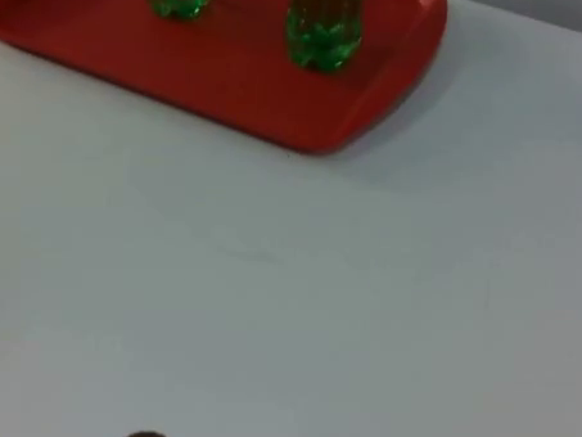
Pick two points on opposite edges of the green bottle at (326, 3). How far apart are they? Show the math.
True size ≈ 5.5 cm
Opposite edges: (290, 1), (361, 6)
Size in pixels = √((361 - 290)² + (6 - 1)²) = 71 px
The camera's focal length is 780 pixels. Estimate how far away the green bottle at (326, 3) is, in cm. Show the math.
Distance = focal length × true size / size in pixels = 780 × 5.5 / 71 = 60.4 cm
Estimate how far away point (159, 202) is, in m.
0.553
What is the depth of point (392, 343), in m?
0.474
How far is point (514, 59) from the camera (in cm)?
66.0
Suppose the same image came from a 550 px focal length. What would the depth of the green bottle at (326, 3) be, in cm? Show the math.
Distance = focal length × true size / size in pixels = 550 × 5.5 / 71 = 42.6 cm
